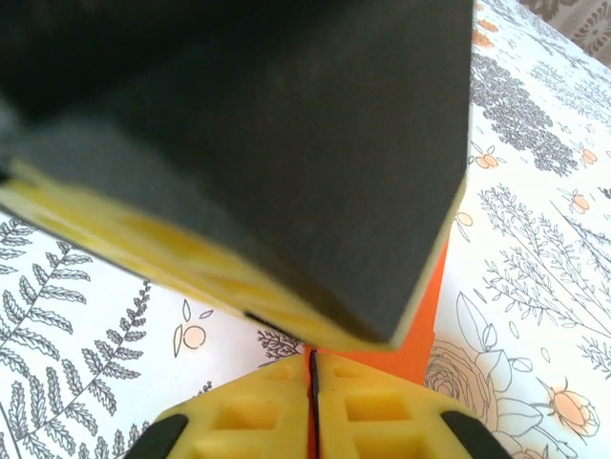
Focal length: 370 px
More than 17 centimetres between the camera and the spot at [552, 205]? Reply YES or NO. YES
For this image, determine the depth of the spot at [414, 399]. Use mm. 67 millimetres
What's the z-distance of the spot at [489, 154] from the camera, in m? 0.227 metres
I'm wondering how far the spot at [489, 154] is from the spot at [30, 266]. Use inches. 9.3 inches
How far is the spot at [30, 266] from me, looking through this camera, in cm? 12.1 centimetres
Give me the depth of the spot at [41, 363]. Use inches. 4.2 inches
